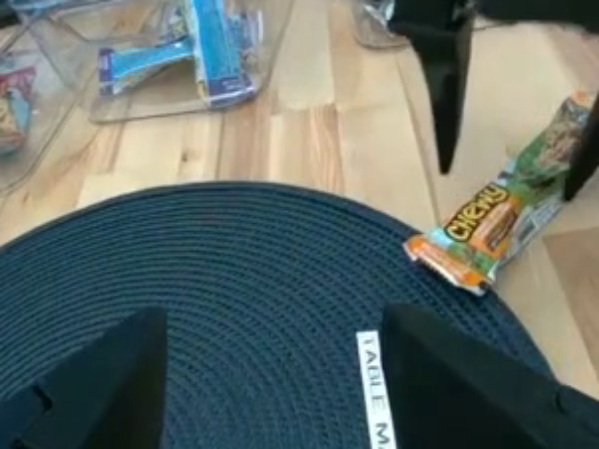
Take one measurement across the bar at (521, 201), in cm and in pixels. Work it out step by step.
Real size: about 3.1 cm
Edge pixels: (497, 175), (544, 227)
Size in the image = sqrt((544 - 497)^2 + (227 - 175)^2) = 70 px
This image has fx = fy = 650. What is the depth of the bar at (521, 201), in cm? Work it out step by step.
Depth = focal length * real size / size in the image = 650 * 3.1 / 70 = 28.8 cm
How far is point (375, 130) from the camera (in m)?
0.390
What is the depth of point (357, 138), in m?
0.389
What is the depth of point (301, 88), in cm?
45.0
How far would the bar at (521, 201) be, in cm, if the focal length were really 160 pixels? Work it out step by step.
Depth = focal length * real size / size in the image = 160 * 3.1 / 70 = 7.1 cm
